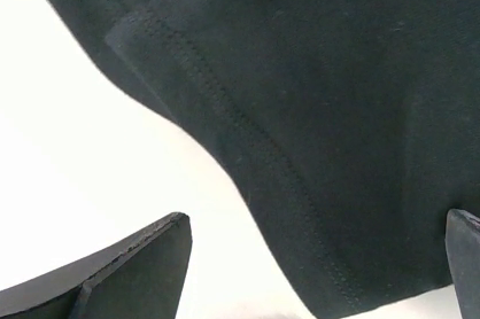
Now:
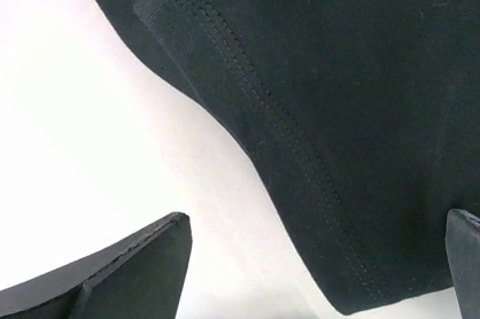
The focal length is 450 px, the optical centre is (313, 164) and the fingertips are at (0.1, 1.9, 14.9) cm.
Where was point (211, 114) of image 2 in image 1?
[189, 134]
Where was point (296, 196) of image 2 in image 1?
[275, 210]
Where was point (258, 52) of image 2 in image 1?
[229, 77]
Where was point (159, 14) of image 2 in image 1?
[130, 44]
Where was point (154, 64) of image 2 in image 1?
[129, 89]
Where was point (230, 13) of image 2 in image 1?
[199, 40]
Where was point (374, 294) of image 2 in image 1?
[352, 301]
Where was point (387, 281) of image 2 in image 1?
[364, 289]
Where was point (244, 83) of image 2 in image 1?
[217, 107]
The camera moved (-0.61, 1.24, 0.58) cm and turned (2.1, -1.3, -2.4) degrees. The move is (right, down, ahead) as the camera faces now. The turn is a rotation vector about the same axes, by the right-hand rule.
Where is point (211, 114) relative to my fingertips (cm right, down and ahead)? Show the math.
Same point in image 1: (189, 134)
Lens distortion: small
Corrected for the turn = (189, 134) rotated by (-2.1, 1.3, 2.4) degrees = (201, 146)
Shift in y = 146 - 114 = 32 px
Pixels from centre = 146 - 164 = -18 px
Depth = (focal length × move down - pixels from centre × move ahead) / shift = (450 × 1.24 - (-18) × 0.58) / 32 = (558 - (-10.44)) / 32 = 568.44 / 32 = 17.8 cm
Right of the camera = (x - centre x) × depth / focal length = (211 - 313) × 17.8 / 450 = -4.0 cm
Down from the camera = (y - centre y) × depth / focal length = (114 - 164) × 17.8 / 450 = -2.0 cm
Offset = (right, down, depth) - fingertips = (-4.0, -2.0, 17.8) - (0.1, 1.9, 14.9) = (-4.1, -3.9, 2.9) cm
Would the fingertips close on that exact spot? no
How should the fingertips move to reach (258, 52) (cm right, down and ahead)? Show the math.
Same point in image 1: (229, 77)
Lens distortion: small
Corrected for the turn = (229, 77) rotated by (-2.1, 1.3, 2.4) degrees = (243, 91)
Shift in y = 91 - 52 = 39 px
Pixels from centre = 91 - 164 = -73 px
Depth = (focal length × move down - pixels from centre × move ahead) / shift = (450 × 1.24 - (-73) × 0.58) / 39 = (558 - (-42.34)) / 39 = 600.34 / 39 = 15.4 cm
Right of the camera = (x - centre x) × depth / focal length = (258 - 313) × 15.4 / 450 = -1.9 cm
Down from the camera = (y - centre y) × depth / focal length = (52 - 164) × 15.4 / 450 = -3.8 cm
Offset = (right, down, depth) - fingertips = (-1.9, -3.8, 15.4) - (0.1, 1.9, 14.9) = (-2.0, -5.7, 0.5) cm
Would the fingertips close on that exact spot? no
